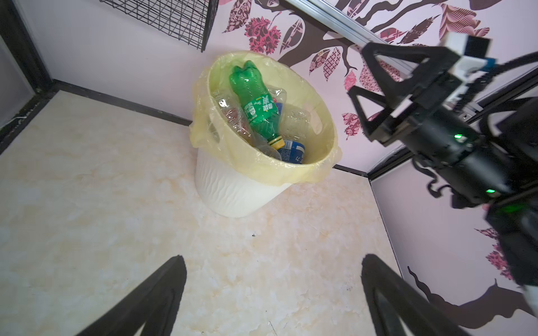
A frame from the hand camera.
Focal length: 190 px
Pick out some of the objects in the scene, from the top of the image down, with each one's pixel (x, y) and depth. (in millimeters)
- clear plastic bottle: [279, 95], 471 mm
- green plastic bottle: [257, 103], 345 mm
- clear plastic bottle: [294, 125], 489 mm
- white trash bin: [227, 192], 382 mm

